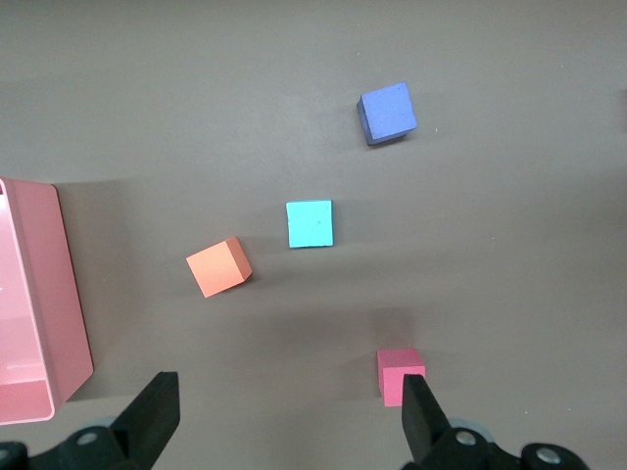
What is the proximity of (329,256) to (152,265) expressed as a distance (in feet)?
0.873

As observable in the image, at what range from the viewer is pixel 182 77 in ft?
1.739

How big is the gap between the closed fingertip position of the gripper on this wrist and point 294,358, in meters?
0.439

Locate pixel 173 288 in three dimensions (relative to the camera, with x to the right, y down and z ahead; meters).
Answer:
(-0.216, 0.074, 0.572)

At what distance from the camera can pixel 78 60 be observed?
528mm

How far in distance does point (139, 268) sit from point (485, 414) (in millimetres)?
582

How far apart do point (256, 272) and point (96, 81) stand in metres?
0.353

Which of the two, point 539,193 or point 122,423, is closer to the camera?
point 122,423

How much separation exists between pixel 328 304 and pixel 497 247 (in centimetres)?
26.3

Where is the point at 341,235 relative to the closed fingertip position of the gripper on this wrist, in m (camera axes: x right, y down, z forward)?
(0.047, -0.068, 0.394)

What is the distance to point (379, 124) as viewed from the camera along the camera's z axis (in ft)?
1.577

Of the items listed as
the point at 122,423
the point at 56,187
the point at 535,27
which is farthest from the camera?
the point at 56,187

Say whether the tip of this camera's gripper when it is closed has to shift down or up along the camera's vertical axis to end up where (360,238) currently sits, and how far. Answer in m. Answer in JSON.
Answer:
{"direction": "up", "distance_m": 0.064}

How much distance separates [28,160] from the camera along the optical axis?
548 mm

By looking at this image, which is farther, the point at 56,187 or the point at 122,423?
the point at 56,187

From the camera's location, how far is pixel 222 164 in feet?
1.791

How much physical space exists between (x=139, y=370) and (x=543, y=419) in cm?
64.1

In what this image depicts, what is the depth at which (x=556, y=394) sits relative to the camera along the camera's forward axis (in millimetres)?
589

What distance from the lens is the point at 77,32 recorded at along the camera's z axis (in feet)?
1.717

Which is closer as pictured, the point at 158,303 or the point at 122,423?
the point at 122,423

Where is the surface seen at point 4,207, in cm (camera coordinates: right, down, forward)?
(-46.1, -4.8, 55.6)

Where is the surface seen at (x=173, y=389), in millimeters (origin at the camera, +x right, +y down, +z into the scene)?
(-55, 58, 146)

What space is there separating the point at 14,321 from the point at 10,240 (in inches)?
4.98

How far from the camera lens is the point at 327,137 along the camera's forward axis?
539mm

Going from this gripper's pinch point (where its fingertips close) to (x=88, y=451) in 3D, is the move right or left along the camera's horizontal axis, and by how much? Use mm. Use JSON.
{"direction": "left", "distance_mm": 49}

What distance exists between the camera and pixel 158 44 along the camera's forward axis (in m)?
0.524

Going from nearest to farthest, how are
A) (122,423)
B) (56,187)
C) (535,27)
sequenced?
(122,423) < (535,27) < (56,187)
